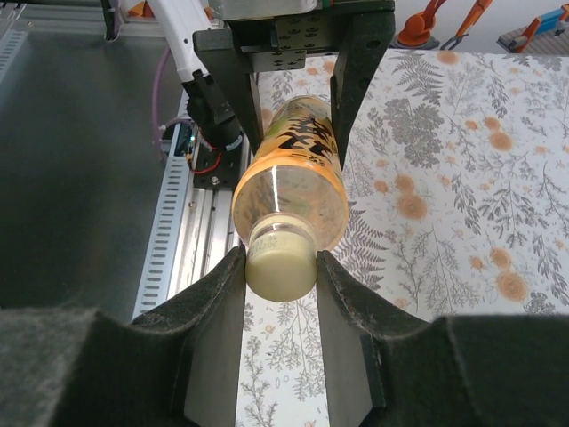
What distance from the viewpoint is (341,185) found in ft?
0.590

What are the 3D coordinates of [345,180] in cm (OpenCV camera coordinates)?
(9.4, -5.1, 55.8)

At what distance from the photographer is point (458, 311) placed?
1.525 feet

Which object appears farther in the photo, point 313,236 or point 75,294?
point 75,294

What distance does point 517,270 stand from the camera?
493 mm

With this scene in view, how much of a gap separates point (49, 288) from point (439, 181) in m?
0.596

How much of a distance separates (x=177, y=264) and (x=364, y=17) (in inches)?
15.96

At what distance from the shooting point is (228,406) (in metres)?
0.101

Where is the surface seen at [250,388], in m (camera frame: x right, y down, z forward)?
(-0.043, 0.212, 0.418)

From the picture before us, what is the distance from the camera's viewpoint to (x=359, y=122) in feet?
2.018

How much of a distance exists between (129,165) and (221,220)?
18.6 cm

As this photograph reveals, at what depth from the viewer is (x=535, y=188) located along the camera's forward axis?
1.834ft

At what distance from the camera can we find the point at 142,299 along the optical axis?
46.5 cm

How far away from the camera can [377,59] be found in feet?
0.634

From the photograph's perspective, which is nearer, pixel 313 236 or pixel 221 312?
pixel 221 312

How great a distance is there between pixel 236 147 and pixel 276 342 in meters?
0.307

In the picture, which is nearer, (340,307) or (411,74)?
(340,307)

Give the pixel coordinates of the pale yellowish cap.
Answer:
[280, 275]
